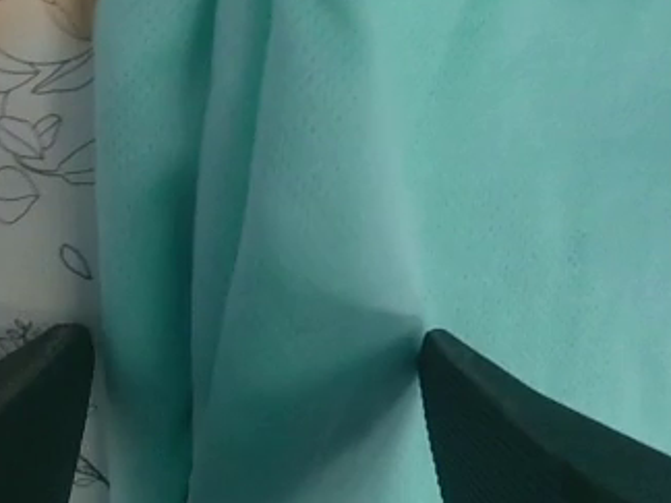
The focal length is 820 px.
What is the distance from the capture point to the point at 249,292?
123 millimetres

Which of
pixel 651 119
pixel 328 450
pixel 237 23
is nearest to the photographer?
pixel 237 23

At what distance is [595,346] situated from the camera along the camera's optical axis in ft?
0.570

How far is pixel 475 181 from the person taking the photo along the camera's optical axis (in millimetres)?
148

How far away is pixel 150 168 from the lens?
0.409 ft

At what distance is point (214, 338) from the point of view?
12.9 cm

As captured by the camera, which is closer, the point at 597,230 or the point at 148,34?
the point at 148,34

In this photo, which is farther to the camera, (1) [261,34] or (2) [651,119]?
(2) [651,119]

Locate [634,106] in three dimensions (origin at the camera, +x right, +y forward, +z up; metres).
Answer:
(0.058, 0.163, 0.028)

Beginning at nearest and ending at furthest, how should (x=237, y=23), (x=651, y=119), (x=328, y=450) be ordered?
(x=237, y=23)
(x=328, y=450)
(x=651, y=119)

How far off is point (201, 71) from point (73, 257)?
0.044 meters

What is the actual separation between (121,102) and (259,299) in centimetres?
3.7

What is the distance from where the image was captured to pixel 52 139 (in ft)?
0.428

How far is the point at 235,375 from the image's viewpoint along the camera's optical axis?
0.128 metres

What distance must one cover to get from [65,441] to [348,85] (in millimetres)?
71

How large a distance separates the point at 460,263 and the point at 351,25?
55mm

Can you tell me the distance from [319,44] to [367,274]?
0.121ft

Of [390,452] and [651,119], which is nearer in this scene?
[390,452]

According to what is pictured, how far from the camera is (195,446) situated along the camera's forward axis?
135 millimetres

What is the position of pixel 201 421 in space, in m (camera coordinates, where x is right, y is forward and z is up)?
(-0.022, 0.132, -0.028)

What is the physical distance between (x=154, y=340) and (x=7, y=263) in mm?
28

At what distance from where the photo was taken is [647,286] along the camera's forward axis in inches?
6.96

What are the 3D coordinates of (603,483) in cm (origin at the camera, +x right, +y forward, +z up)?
(2.5, 7.9, -2.2)
